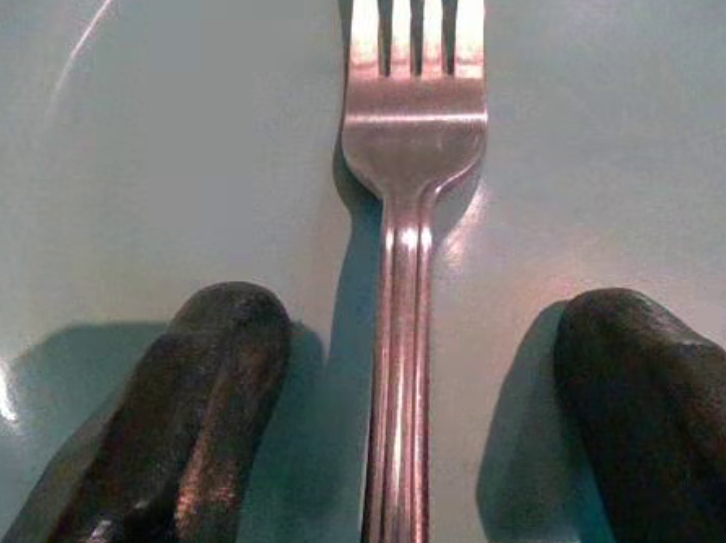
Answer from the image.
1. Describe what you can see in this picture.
A metal fork lies on a smooth, pale grey-green surface between the dark fingers of a gripper.
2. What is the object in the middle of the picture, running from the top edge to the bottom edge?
A shiny metal fork
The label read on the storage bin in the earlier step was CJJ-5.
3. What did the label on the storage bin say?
The label on the storage bin said CJJ-5.
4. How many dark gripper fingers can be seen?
Two
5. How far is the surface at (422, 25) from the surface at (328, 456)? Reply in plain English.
The distance of the surface at (422, 25) from the surface at (328, 456) is about 7 centimeters.
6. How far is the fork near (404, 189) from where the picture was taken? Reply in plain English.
The scene depth at the fork near (404, 189) is 11 centimeters.
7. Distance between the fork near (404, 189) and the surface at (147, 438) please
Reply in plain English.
The estimated distance from the surface at (147, 438) to the fork near (404, 189) is 6 centimeters.
